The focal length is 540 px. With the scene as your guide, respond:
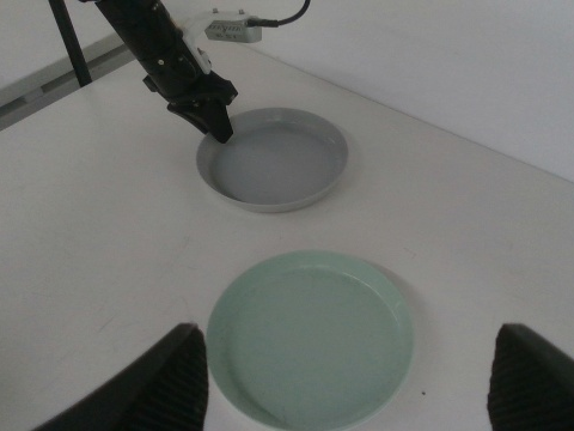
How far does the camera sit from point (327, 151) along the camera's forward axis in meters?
0.678

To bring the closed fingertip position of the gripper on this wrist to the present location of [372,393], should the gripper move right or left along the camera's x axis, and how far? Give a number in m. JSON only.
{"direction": "right", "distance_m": 0.060}

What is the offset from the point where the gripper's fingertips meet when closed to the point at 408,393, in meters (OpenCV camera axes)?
(0.093, 0.126, 0.356)

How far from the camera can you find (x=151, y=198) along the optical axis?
645mm

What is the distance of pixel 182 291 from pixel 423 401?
0.258 m

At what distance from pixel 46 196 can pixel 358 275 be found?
0.386m

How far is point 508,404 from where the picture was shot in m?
0.105

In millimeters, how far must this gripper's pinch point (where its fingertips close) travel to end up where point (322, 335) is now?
403

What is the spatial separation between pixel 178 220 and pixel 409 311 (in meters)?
0.276

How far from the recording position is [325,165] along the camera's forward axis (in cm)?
66.0

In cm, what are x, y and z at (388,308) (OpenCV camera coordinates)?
(9.9, 9.1, 52.6)

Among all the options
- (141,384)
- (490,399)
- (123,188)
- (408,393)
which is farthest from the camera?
(123,188)

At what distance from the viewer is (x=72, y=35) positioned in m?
0.758

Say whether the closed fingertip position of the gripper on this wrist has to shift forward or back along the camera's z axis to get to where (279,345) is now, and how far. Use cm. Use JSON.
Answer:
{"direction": "forward", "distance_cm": 39.0}

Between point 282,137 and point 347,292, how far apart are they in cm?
24.9

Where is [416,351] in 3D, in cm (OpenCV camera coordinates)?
(12.1, 12.7, 50.1)

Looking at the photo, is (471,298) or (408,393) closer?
(408,393)

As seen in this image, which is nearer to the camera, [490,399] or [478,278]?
[490,399]

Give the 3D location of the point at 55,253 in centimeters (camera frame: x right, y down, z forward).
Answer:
(-25.0, 4.1, 60.8)

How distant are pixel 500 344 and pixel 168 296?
48.0 cm

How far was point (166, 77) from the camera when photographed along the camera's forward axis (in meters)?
0.601

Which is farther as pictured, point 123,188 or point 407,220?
point 123,188

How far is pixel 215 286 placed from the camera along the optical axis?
0.560 meters

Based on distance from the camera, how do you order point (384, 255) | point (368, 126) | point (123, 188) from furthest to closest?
point (368, 126) > point (123, 188) > point (384, 255)

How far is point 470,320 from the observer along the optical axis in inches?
20.41

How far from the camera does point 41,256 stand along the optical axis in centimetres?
60.6

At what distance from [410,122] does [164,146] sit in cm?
32.7
